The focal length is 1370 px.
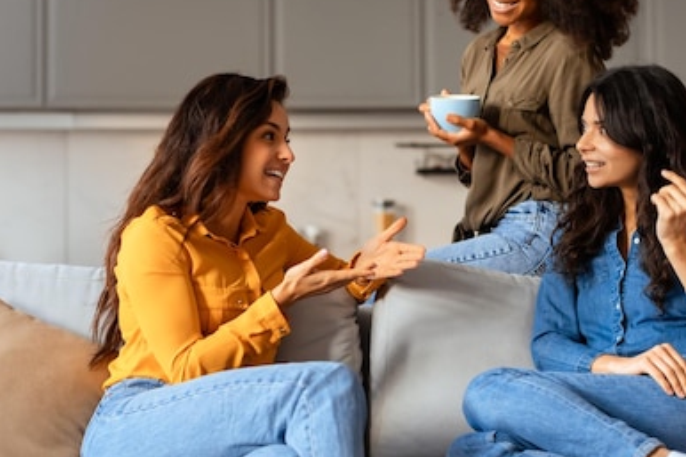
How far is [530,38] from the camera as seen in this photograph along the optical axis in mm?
3151

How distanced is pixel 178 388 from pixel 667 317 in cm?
95

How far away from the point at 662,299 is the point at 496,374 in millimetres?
351

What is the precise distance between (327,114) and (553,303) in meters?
2.90

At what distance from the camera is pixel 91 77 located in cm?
546

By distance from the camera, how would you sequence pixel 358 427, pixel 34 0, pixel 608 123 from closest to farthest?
1. pixel 358 427
2. pixel 608 123
3. pixel 34 0

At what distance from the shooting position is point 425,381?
8.90ft

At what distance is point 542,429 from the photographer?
2.45 metres

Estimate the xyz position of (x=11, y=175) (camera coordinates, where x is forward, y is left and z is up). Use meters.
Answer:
(5.64, 1.35, 0.22)

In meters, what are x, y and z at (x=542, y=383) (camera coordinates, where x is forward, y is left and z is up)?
(2.49, -0.36, -0.28)

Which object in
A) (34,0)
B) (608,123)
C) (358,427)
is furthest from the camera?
(34,0)

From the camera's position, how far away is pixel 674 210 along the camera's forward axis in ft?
8.20

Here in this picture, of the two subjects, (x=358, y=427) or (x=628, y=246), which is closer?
(x=358, y=427)

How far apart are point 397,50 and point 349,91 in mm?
253

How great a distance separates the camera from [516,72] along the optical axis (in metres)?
3.14

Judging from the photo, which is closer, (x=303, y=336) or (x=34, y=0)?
(x=303, y=336)

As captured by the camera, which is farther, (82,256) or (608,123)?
(82,256)

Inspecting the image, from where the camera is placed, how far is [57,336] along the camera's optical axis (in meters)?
2.68

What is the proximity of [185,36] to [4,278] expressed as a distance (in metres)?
2.83

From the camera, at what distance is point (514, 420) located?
97.2 inches

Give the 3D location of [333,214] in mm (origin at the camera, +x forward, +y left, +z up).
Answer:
(5607, 40, 58)

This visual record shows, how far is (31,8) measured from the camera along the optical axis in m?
5.47

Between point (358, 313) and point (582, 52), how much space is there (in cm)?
78
